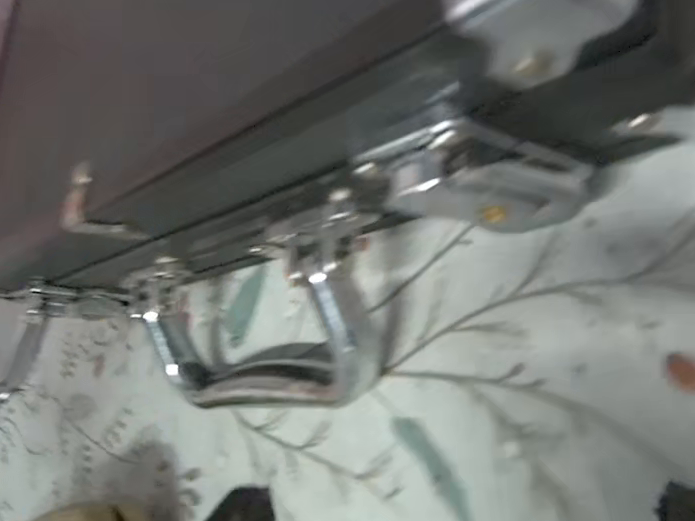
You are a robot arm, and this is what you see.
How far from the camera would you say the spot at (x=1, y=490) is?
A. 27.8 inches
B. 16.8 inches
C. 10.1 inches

B.

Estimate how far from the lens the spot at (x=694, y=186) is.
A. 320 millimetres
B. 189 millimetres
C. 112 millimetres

C.

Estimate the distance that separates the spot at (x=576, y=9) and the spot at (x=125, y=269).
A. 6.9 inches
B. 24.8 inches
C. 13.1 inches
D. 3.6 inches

A.

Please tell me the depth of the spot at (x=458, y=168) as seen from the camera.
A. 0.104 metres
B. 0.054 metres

A.

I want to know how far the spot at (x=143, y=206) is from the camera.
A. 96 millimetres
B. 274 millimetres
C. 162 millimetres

C.

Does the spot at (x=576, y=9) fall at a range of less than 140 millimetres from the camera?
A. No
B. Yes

B.

